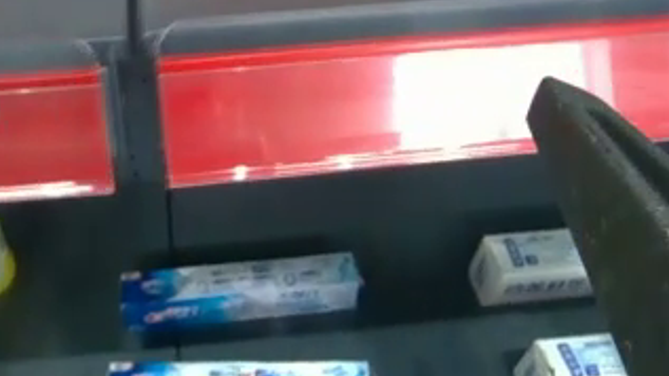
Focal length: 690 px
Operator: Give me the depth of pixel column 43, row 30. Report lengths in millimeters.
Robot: Roughly 194 mm.
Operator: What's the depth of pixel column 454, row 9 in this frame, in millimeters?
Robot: Roughly 219 mm.
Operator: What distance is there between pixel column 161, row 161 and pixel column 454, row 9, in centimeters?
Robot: Roughly 10.3 cm.
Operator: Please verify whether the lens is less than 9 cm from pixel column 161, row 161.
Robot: No.
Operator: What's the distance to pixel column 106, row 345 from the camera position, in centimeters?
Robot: Roughly 58.4 cm.
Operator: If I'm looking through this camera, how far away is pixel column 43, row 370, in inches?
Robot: Roughly 22.0 in.
